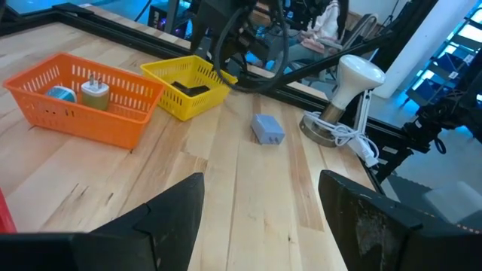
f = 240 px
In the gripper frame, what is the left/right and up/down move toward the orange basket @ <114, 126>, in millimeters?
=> left: 166, then down: 33
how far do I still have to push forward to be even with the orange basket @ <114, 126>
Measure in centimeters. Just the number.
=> 18.4
